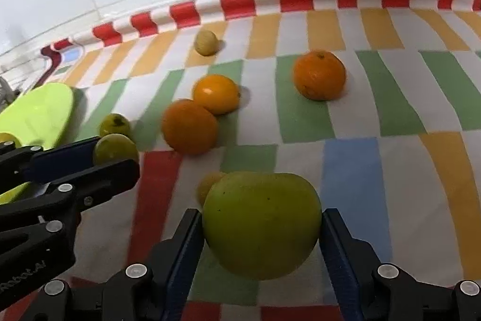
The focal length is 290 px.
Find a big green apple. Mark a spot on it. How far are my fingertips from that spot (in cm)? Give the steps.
Where the fingertips would meet: pixel (263, 217), depth ≈ 12.9 cm
Big green apple: pixel (262, 225), depth ≈ 9.9 cm
Ahead = object depth - fingertip depth = 9.9 - 12.9 = -3.0 cm
Right of the fingertips ≈ -0.1 cm
Down from the fingertips ≈ -0.5 cm
Total distance = sqrt(ahead^2 + right^2 + down^2) = sqrt((-3.0)^2 + (-0.1)^2 + (-0.5)^2) = 3.0 cm
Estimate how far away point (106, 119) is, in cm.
22.2
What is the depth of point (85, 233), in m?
0.17
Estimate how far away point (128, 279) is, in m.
0.07
